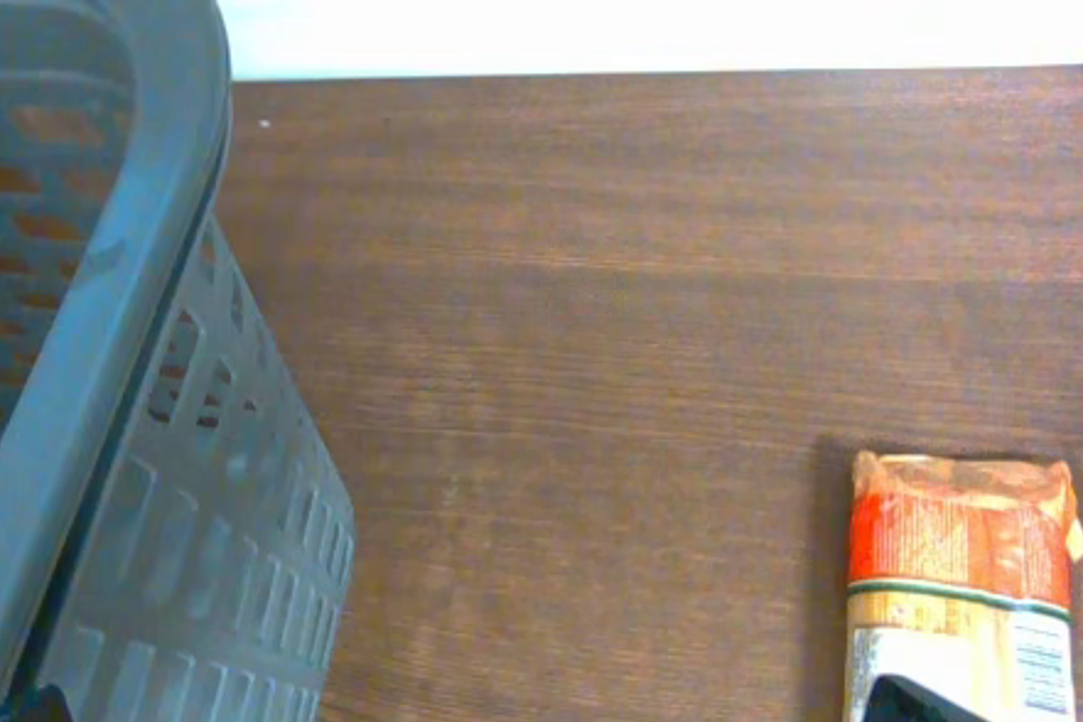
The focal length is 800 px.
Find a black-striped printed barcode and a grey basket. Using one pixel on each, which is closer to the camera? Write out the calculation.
Black-striped printed barcode: at (1037, 642), depth ≈ 31.5 cm
Grey basket: at (15, 494), depth ≈ 12.1 cm
Comparison: 12.1 < 31.5
Closer to the camera: grey basket
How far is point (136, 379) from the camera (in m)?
0.135
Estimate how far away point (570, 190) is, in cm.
47.8
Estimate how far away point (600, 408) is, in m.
0.420
